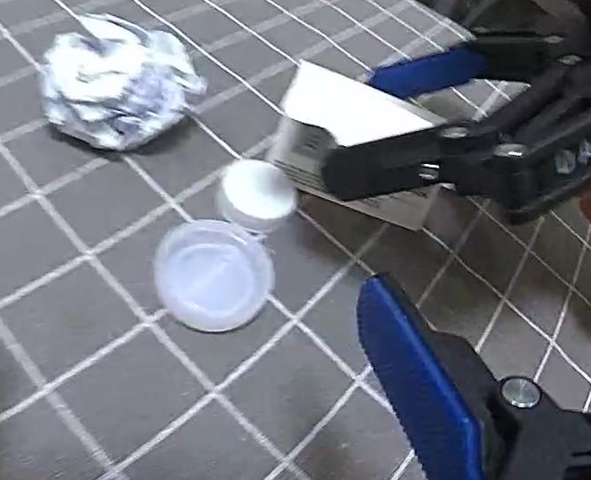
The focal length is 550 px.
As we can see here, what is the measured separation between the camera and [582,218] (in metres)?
0.294

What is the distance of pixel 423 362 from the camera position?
0.097 meters

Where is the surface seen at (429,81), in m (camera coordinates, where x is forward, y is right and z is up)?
(0.248, 0.066, 0.071)

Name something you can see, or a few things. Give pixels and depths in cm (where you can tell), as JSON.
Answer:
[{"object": "small white cap", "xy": [258, 198], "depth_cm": 21.0}, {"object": "white carton", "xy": [352, 133], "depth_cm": 18.1}, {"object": "crumpled foil ball", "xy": [119, 93], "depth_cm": 18.5}, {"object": "grey checked cloth", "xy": [74, 429], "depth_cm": 14.5}, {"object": "clear plastic lid", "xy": [213, 274]}]

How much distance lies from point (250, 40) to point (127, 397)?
0.207 m

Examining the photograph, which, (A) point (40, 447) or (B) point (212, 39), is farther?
(B) point (212, 39)

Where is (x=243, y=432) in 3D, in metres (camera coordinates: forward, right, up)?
(0.164, -0.013, -0.060)

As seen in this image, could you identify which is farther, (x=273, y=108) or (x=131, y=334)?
(x=273, y=108)

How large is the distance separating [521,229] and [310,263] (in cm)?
12.5

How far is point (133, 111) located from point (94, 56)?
0.086ft

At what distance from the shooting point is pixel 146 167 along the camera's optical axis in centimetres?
21.2

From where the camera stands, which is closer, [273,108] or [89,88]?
[89,88]

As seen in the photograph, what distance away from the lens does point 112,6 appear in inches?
10.55

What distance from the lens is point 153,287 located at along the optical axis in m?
0.181

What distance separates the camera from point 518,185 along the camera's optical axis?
135 mm

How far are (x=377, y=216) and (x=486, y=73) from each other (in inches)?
3.18

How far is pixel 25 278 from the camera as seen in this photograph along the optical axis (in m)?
0.165

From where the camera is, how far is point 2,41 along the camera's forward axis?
0.224 meters
